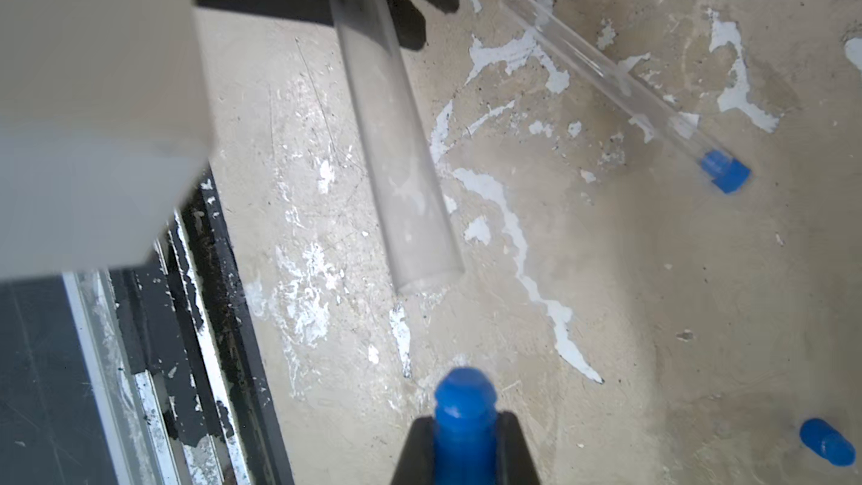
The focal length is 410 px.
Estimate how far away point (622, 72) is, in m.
0.230
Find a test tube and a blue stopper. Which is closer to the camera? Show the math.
Test tube: at (659, 120), depth ≈ 22.9 cm
Blue stopper: at (466, 393), depth ≈ 8.7 cm
Compare the depths: 8.7 < 22.9
Closer: blue stopper
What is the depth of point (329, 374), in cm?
25.4
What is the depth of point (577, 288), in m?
0.236
